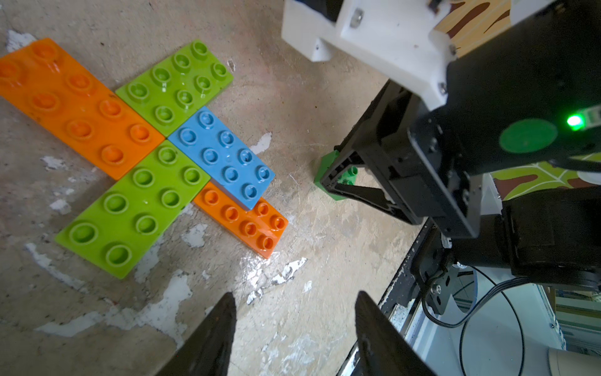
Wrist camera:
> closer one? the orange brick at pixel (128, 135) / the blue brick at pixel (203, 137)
orange brick
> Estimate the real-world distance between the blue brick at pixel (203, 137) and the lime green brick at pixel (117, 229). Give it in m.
0.064
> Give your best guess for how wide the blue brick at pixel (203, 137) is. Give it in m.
0.031
